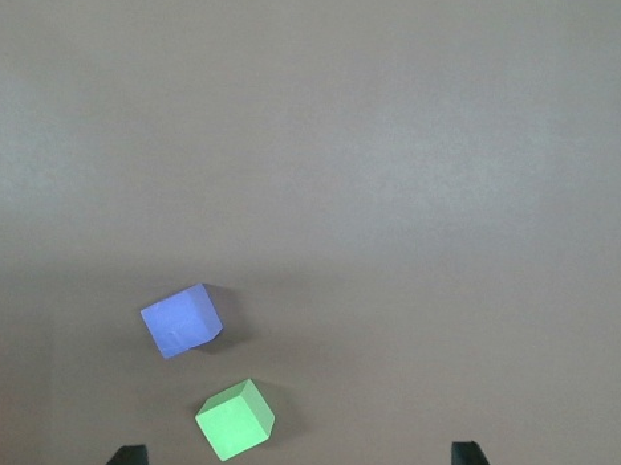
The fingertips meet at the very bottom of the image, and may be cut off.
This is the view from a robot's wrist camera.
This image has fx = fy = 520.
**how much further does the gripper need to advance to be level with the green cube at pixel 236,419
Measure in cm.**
38.3 cm

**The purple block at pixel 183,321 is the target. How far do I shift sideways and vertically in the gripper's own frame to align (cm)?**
left by 15.0 cm; down by 4.8 cm

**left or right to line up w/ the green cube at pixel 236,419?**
left

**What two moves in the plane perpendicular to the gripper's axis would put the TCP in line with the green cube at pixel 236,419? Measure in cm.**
left by 9.4 cm; down by 15.7 cm

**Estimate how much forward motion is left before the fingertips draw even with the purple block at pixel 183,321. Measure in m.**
0.387 m

